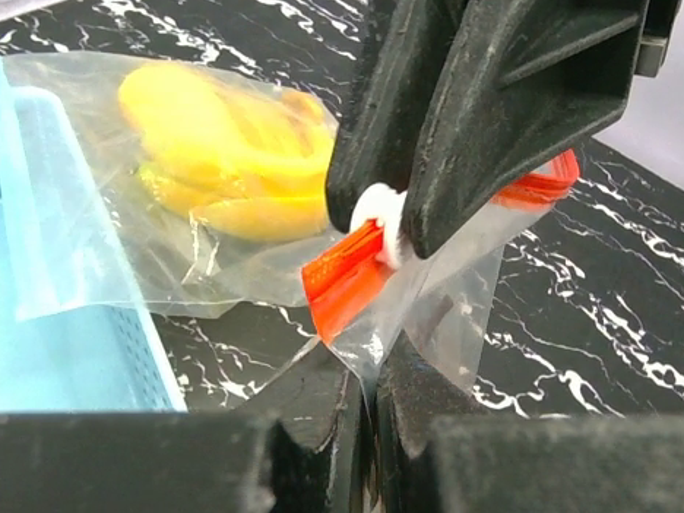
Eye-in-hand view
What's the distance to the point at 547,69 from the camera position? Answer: 12.4 centimetres
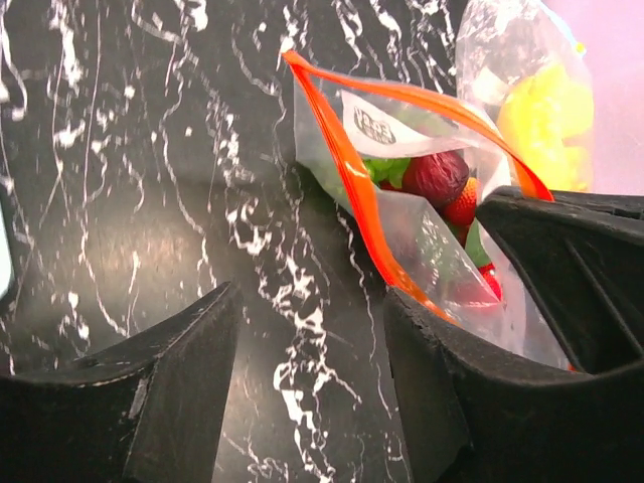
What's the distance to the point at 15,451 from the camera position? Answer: 4.3 centimetres
